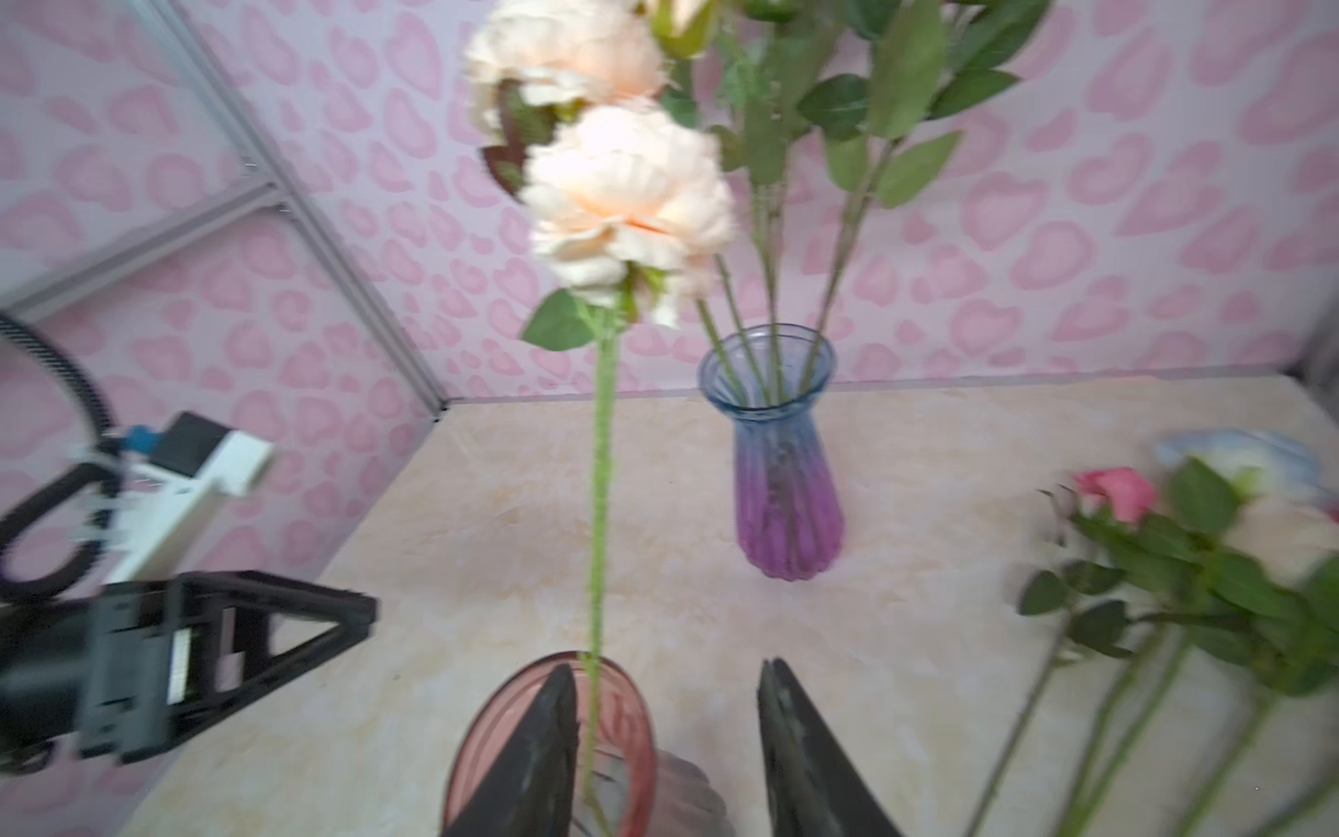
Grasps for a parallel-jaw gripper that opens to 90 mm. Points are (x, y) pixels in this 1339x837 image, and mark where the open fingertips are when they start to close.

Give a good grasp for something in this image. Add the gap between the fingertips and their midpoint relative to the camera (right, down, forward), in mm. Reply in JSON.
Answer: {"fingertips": [[1008, 588], [1068, 631]], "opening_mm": 45, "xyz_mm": [303, 144, 381]}

